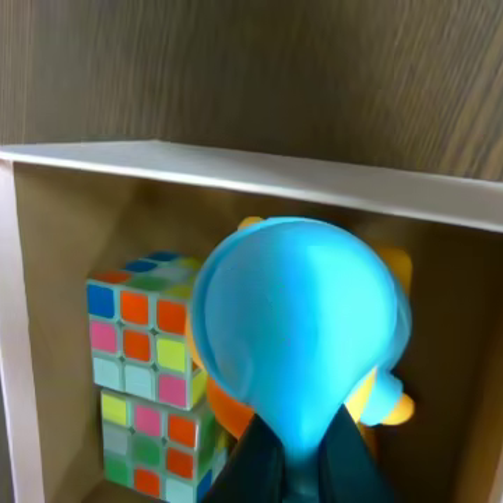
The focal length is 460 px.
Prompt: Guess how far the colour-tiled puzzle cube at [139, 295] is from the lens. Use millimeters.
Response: 203 mm

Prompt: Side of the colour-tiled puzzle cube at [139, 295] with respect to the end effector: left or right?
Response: left

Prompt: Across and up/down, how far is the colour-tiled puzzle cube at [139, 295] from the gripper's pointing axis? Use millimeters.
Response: 74 mm left / 34 mm down

